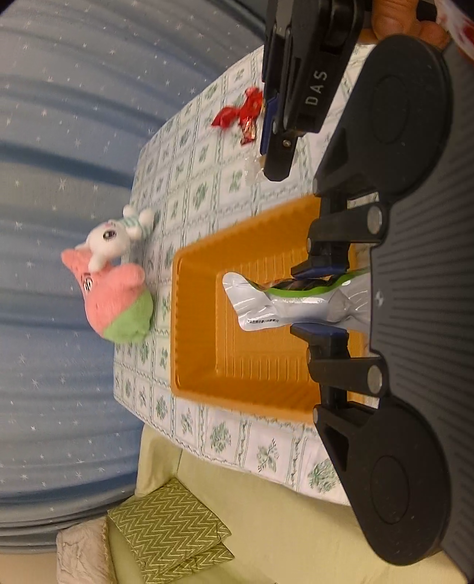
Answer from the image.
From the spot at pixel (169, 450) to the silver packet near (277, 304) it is one thousand fifty-three millimetres.
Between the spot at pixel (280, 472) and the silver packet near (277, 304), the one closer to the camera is the silver packet near (277, 304).
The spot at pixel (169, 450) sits nine hundred sixty-one millimetres from the camera.
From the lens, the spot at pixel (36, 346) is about seven hundred nine millimetres away.
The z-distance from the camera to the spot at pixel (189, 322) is three hundred ninety-three millimetres.
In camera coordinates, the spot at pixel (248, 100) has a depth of three hundred eighty-five millimetres.
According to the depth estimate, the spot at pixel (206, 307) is four hundred eleven millimetres from the camera.
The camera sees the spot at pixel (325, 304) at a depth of one hundred twenty-seven millimetres.
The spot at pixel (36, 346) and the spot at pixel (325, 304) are nine hundred four millimetres apart.
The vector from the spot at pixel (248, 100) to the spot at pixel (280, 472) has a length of five hundred seventy-seven millimetres.
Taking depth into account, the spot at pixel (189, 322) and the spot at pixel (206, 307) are thirty-seven millimetres apart.
